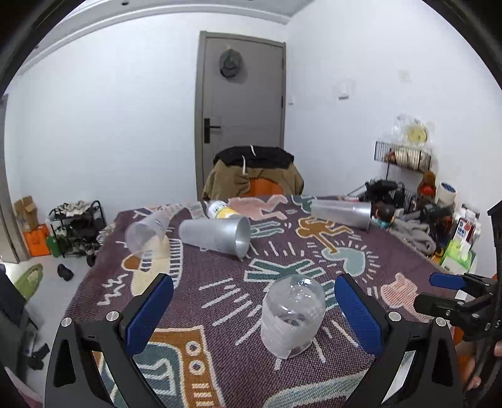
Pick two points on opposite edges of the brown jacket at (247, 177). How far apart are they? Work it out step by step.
Real size ~ 58.2 cm
Edge pixels: (206, 180), (300, 175)
Size in the image = sqrt((300 - 206)**2 + (180 - 175)**2) = 94 px
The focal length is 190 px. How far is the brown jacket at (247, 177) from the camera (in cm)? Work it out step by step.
Distance from the camera = focal length * real size / size in the image = 190 * 58.2 / 94 = 117.6 cm
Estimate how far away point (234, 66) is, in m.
1.297
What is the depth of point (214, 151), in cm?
168.9
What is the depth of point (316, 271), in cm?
35.6
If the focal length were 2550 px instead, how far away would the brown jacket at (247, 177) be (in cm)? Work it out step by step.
Distance from the camera = focal length * real size / size in the image = 2550 * 58.2 / 94 = 1578.8 cm
